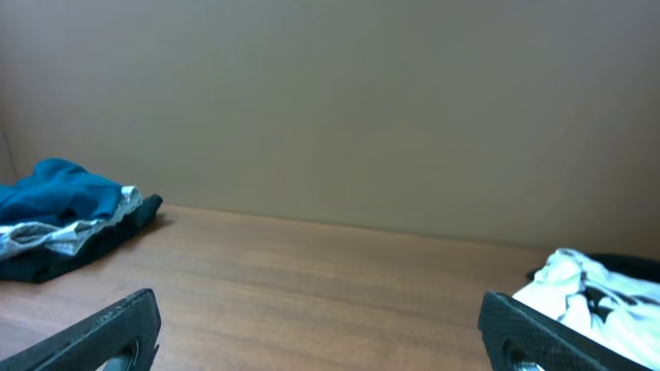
Prompt: Q: how far are the fingertips from the fabric @ 603,302? I need it in centimetres. Leave out the unit.
Response: 44.9

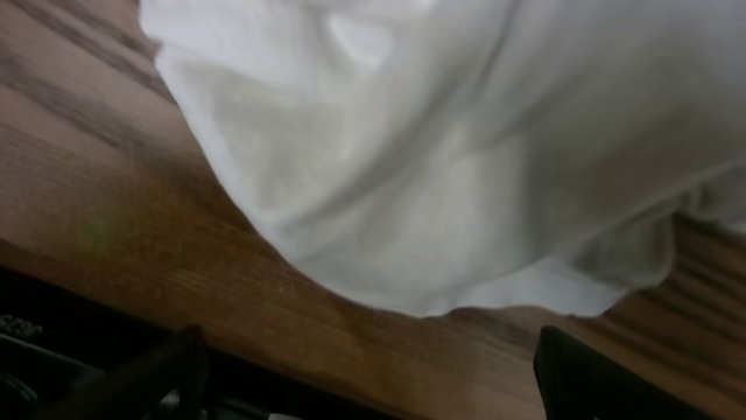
Prompt: Q: how far are the fingertips from the fabric @ 462,146? I need it in centimetres. Leave out the unit.
Response: 5.7

